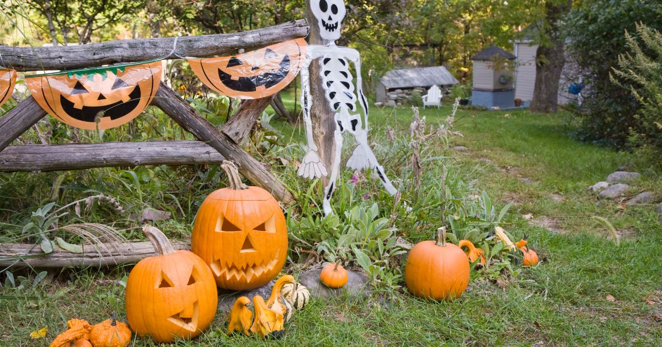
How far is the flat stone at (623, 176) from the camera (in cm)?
553.9
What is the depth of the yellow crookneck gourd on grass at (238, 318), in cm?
249.4
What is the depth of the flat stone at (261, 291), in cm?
280.9
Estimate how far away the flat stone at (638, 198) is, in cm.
489.5
